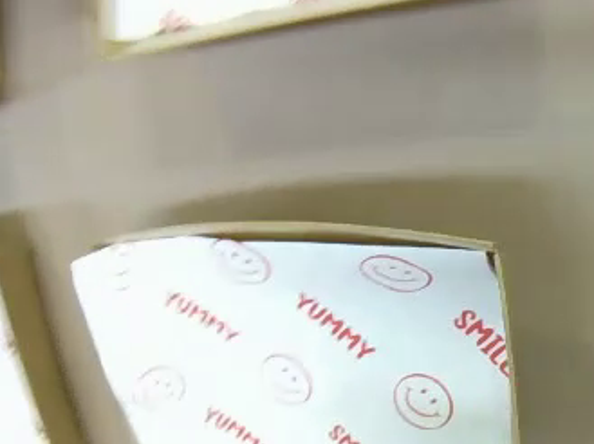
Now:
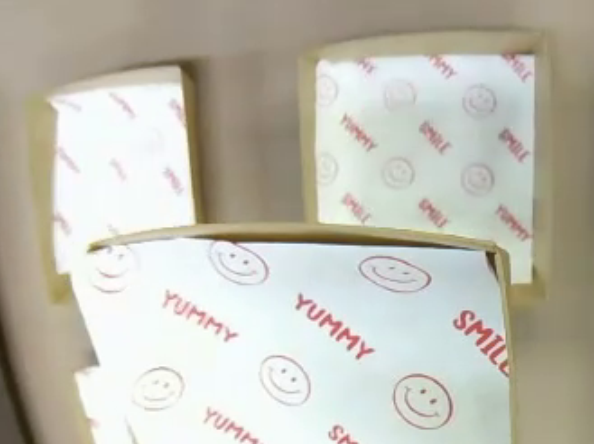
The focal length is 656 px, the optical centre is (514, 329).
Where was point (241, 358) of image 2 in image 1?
moved
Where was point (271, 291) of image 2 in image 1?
moved
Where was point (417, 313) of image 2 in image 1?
moved
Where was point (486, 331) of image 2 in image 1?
moved
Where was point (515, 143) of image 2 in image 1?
out of view
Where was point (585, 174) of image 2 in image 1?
out of view
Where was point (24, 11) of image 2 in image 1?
out of view
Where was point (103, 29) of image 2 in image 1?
out of view
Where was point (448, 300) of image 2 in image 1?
moved
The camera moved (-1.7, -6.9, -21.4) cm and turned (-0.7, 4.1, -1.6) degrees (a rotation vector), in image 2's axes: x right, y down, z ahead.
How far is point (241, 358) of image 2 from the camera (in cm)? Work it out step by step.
Same point in image 1: it moved, so can't triangulate
Estimated depth ~ 15.3 cm
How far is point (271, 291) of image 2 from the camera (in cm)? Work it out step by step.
Same point in image 1: it moved, so can't triangulate
Estimated depth ~ 14.3 cm
